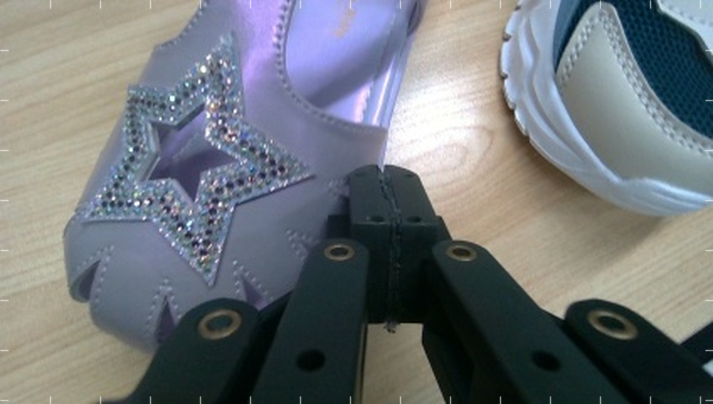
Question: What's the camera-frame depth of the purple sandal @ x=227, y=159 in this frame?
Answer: About 8.7 cm

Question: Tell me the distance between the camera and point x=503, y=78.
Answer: About 15.1 cm

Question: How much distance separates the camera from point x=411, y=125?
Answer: About 14.0 cm

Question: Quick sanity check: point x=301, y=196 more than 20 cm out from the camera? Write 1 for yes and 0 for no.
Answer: 0

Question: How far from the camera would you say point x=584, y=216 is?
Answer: About 14.1 cm

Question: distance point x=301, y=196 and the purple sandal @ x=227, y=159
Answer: About 2.0 cm

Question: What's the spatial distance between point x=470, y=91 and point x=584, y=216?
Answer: About 6.6 cm

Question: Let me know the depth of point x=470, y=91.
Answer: About 14.7 cm

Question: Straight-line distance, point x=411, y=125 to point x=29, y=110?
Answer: About 13.3 cm

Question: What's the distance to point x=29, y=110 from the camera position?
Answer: About 12.2 cm

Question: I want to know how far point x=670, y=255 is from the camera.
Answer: About 14.2 cm

